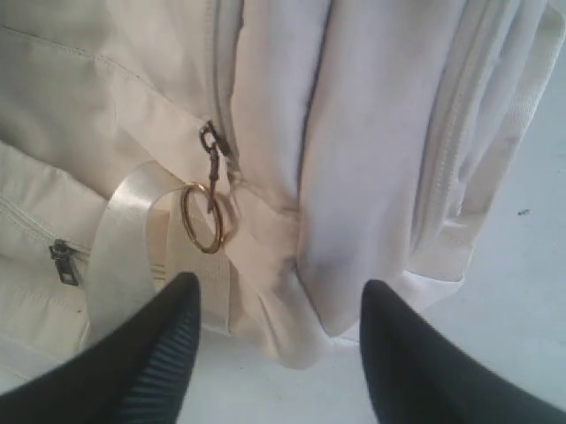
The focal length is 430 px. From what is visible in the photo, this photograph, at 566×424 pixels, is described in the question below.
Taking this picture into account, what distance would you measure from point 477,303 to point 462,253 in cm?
3.4

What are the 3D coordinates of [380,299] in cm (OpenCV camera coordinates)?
(2.3, 2.5, 10.4)

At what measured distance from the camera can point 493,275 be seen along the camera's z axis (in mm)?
287

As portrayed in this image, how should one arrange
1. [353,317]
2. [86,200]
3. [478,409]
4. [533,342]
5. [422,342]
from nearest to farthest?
1. [478,409]
2. [422,342]
3. [353,317]
4. [86,200]
5. [533,342]

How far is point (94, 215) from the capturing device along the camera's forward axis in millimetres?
237

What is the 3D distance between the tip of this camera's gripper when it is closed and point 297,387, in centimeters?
21.0

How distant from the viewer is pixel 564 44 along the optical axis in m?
0.291

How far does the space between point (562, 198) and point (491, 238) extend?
0.167 feet

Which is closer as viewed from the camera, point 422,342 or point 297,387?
point 422,342

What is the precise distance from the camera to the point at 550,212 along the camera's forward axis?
0.283 meters

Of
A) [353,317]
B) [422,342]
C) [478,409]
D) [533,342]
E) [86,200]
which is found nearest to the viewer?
[478,409]

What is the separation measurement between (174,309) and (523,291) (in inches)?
10.32

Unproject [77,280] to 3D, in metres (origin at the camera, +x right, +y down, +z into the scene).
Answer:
(-0.119, 0.051, 0.257)

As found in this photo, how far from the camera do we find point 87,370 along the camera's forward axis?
0.071 meters

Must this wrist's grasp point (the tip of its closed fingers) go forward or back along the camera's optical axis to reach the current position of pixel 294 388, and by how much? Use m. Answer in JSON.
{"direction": "forward", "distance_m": 0.184}

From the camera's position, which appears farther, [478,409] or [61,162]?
[61,162]

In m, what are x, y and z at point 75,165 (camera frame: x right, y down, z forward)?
(-0.124, -0.017, 0.264)

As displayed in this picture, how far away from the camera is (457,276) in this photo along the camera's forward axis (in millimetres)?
283

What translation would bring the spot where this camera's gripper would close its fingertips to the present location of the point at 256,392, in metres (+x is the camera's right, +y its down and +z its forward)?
(-0.018, 0.108, 0.188)

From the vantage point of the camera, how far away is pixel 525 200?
287 mm

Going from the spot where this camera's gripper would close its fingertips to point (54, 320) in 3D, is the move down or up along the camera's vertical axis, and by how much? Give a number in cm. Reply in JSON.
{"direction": "down", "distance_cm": 5.3}

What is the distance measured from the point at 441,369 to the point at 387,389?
0.022 meters

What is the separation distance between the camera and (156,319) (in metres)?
0.090

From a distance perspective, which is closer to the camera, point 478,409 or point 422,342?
point 478,409

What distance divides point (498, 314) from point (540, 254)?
47 millimetres

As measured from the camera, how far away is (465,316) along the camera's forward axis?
0.288 meters
